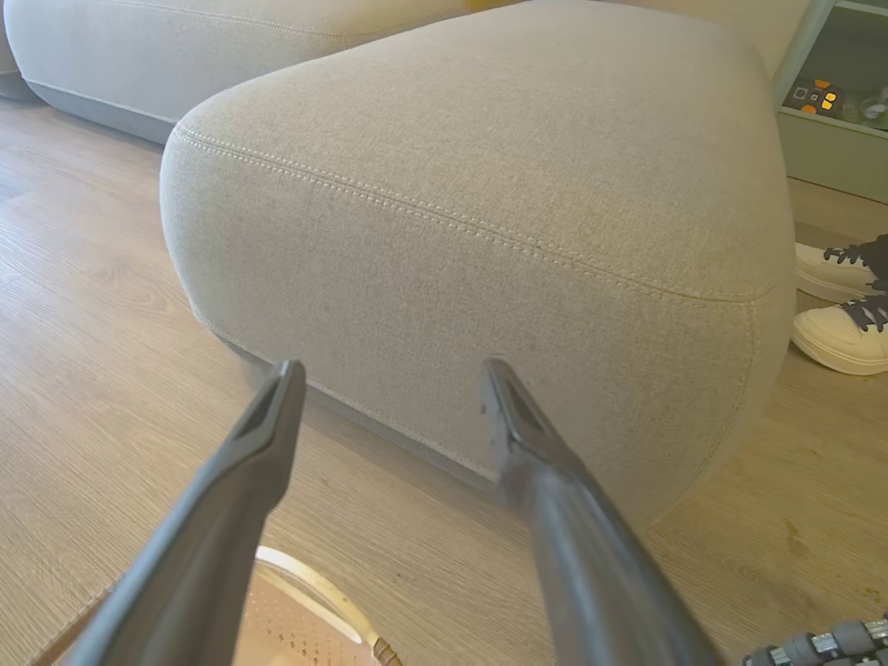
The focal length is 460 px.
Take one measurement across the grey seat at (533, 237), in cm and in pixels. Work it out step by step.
Physical size ≈ 51.4 cm
Endpoints: (168, 142), (794, 306)
Size in the image = √((794 − 168)² + (306 − 142)²) = 647 px
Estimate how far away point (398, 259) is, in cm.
33.6
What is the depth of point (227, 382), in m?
0.624
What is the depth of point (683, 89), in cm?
45.1
